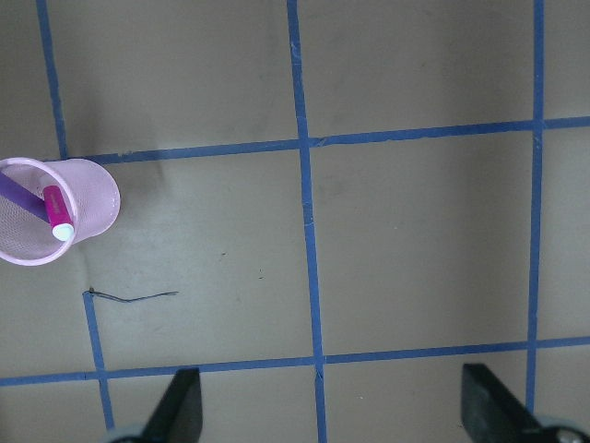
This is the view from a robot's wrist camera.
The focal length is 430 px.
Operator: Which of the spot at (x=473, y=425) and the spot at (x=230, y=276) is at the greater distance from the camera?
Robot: The more distant is the spot at (x=230, y=276).
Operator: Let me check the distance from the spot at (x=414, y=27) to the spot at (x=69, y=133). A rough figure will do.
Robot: Best guess: 36 centimeters.
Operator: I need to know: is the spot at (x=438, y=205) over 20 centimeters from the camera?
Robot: yep
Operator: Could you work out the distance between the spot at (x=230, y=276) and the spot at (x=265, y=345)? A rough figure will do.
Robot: approx 9 centimeters
